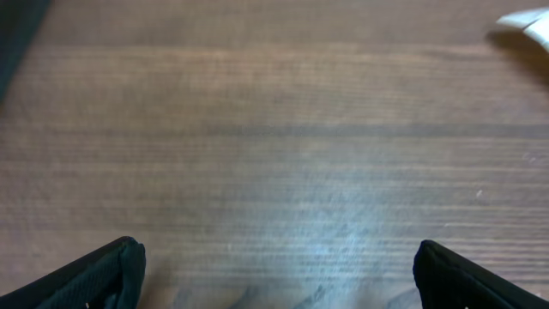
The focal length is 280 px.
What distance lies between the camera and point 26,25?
206mm

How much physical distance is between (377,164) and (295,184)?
0.160ft

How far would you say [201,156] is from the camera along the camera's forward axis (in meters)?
0.162

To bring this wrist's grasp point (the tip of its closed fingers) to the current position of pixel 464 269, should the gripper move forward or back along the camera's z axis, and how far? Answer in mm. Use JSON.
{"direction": "back", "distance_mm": 24}

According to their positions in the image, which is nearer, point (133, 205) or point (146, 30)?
point (133, 205)

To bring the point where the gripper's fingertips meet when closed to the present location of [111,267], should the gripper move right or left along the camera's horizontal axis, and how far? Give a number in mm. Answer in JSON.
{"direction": "left", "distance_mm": 45}

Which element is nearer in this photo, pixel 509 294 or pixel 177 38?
pixel 509 294

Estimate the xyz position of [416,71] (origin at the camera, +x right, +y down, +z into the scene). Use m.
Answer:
(0.099, -0.059, 0.195)

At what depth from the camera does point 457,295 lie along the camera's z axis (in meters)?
0.073

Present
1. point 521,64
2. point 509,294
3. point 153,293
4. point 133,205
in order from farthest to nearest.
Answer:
point 521,64 → point 133,205 → point 153,293 → point 509,294

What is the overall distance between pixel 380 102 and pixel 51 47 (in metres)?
0.243

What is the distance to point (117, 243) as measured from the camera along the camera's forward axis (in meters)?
0.084

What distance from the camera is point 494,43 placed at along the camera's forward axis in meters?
0.209

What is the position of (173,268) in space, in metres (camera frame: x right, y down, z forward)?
(-0.049, 0.054, 0.133)

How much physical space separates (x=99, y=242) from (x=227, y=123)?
9.4 cm

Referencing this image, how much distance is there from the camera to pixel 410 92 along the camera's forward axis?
186mm

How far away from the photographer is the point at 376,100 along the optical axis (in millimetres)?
182

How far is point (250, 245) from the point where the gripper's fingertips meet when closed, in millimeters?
46

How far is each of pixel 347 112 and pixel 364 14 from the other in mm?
104

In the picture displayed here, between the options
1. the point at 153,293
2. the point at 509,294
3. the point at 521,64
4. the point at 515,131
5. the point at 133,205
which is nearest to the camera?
the point at 509,294

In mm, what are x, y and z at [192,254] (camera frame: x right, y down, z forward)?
(-41, 49, 136)

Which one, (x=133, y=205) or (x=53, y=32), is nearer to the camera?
(x=133, y=205)

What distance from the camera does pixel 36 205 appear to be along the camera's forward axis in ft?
0.485

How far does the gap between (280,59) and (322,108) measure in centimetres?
5.2

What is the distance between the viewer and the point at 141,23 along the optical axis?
22.0 centimetres

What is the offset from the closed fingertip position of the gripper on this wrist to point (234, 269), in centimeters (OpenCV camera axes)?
(-1.9, 2.1, 3.8)

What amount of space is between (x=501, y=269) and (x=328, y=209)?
8.6 cm
